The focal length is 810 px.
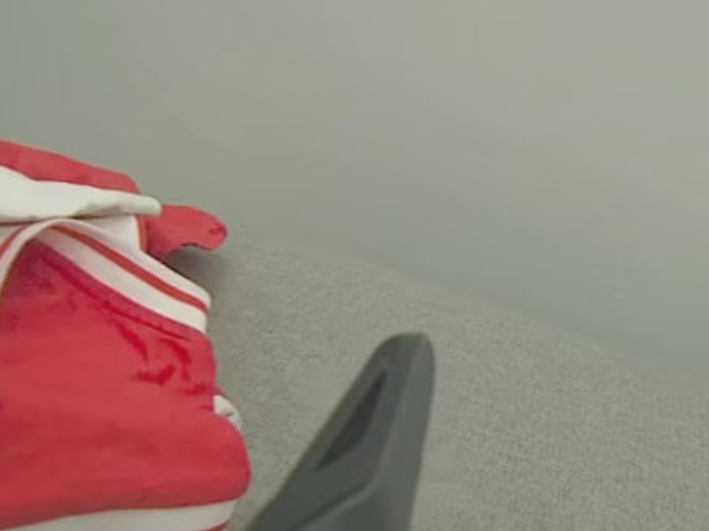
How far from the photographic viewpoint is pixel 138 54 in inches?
32.08

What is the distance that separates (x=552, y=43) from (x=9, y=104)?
532 mm

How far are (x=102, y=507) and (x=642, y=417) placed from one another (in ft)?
0.784

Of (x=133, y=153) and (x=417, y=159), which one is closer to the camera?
(x=417, y=159)

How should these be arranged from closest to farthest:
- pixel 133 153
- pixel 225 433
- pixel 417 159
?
pixel 225 433, pixel 417 159, pixel 133 153

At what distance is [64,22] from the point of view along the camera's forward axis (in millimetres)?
833

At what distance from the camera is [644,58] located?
625mm

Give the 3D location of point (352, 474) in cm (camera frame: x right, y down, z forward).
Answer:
(0.0, 2.1, 8.4)

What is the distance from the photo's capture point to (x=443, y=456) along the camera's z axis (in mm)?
323

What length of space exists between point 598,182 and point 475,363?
0.347 metres

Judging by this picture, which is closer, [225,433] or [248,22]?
[225,433]

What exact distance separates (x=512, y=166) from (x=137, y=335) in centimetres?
48.2

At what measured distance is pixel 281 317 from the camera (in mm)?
404

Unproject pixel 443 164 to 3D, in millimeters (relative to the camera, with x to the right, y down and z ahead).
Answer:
(79, -89, 734)

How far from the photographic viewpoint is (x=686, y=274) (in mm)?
677

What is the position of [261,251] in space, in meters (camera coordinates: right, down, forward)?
(-0.046, -0.006, 0.465)

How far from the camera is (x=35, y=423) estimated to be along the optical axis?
0.237 metres

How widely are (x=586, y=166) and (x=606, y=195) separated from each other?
3.1 centimetres

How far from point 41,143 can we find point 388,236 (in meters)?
0.351

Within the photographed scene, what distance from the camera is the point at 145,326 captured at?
0.287 m

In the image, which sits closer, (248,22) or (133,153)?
(248,22)

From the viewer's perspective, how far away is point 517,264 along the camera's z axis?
0.742 m

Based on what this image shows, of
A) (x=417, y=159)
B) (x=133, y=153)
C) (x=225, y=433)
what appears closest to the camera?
(x=225, y=433)
